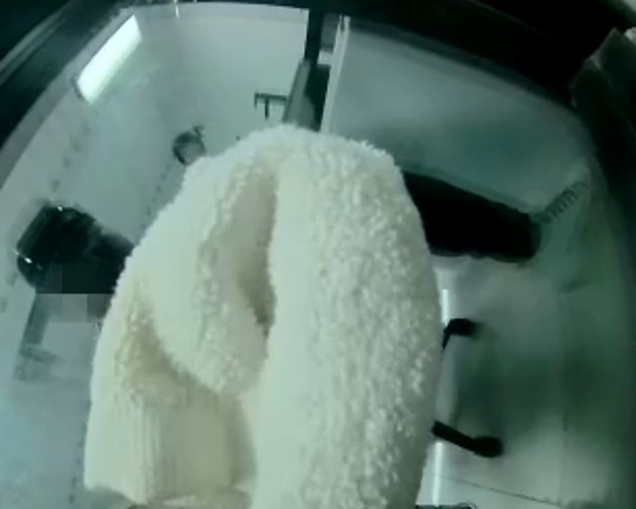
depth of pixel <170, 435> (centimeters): 6.4
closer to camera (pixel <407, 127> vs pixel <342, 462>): pixel <342, 462>
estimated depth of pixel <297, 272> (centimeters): 7.7
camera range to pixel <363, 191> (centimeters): 8.4
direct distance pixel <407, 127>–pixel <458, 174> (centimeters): 16.5
